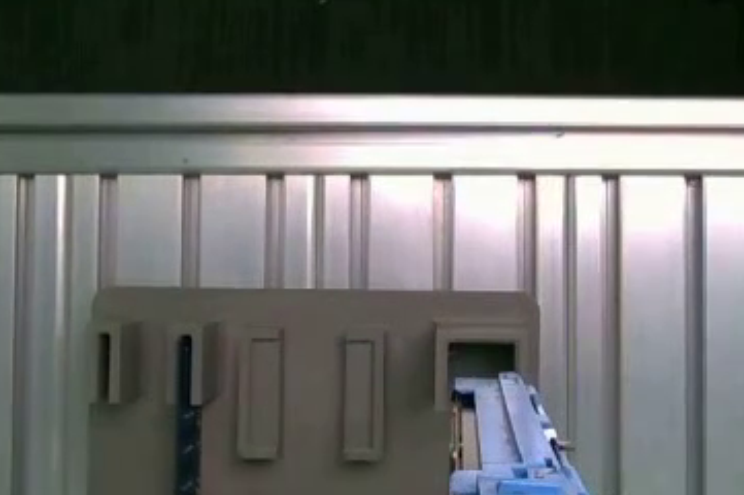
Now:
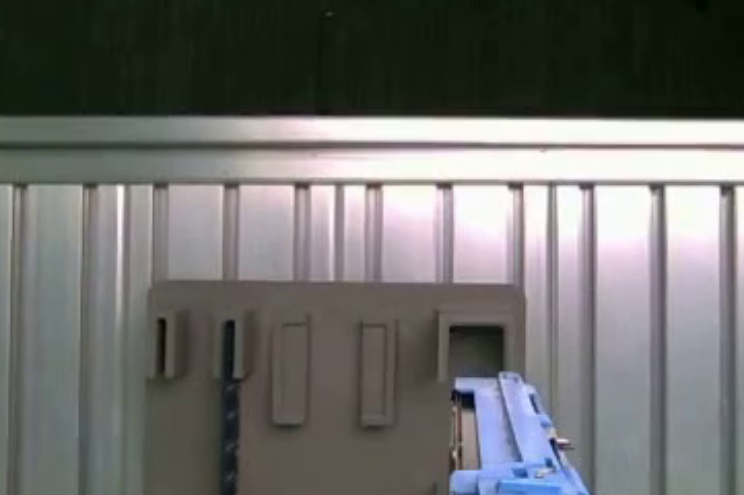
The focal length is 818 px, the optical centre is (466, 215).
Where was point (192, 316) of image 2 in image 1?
[144, 330]
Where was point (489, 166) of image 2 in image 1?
[495, 152]
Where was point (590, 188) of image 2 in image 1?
[614, 179]
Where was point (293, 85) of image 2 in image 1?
[284, 77]
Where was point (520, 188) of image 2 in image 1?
[532, 179]
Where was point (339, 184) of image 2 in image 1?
[318, 174]
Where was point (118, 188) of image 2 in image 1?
[59, 179]
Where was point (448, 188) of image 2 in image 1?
[447, 179]
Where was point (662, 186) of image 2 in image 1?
[699, 176]
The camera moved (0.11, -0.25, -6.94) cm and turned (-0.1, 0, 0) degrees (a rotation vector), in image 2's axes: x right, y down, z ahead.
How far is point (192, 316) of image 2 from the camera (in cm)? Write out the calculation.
Match in image 1: (144, 330)
Lens distortion: small
With the camera's turn undone = (144, 330) rotated by (0.1, 0, 0) degrees = (144, 329)
Disparity in x = 144 - 192 = -48 px
Pixels from centre = 144 - 466 = -322 px
Depth = (focal length × move right - pixels from centre × move ahead) / disparity = (818 × 0.11 - (-322) × (-6.94)) / (-48) = (89.98 - 2234.68) / (-48) = -2144.7 / (-48) = 44.7 cm
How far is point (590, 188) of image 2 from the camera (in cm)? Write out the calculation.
Match in image 1: (614, 179)
Lens distortion: small
With the camera's turn undone = (614, 179) rotated by (0.1, 0, 0) degrees = (614, 178)
Disparity in x = 614 - 590 = 24 px
Pixels from centre = 614 - 466 = 148 px
Depth = (focal length × move right - pixels from centre × move ahead) / disparity = (818 × 0.11 - 148 × (-6.94)) / 24 = (89.98 - (-1027.12)) / 24 = 1117.1 / 24 = 46.5 cm
